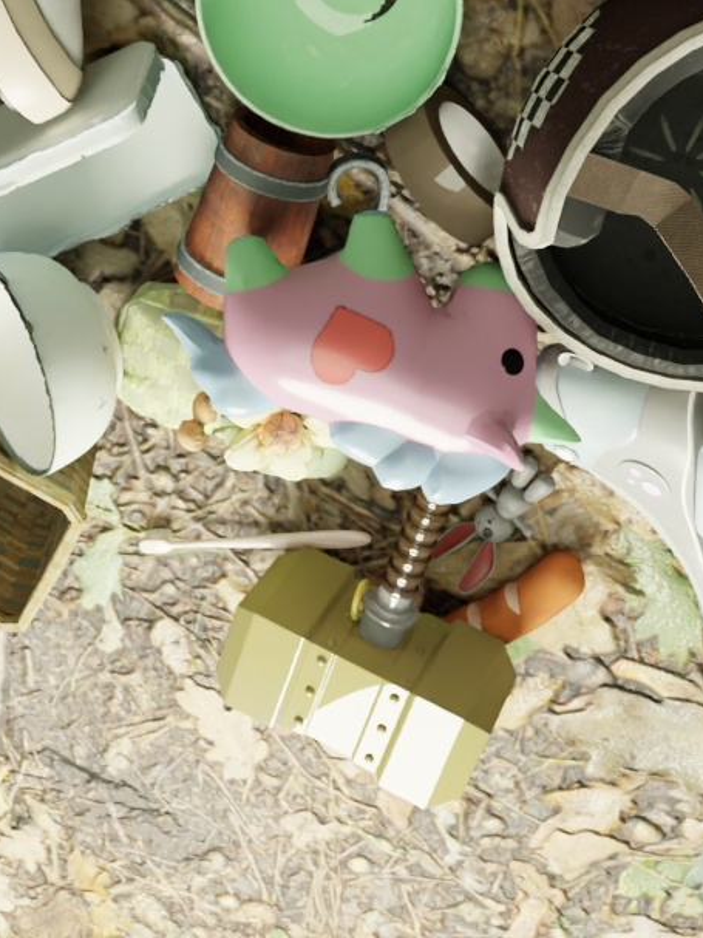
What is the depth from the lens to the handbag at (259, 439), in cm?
93.8
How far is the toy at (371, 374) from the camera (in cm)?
81.7
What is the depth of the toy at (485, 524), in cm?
98.7
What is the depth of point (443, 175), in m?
0.81
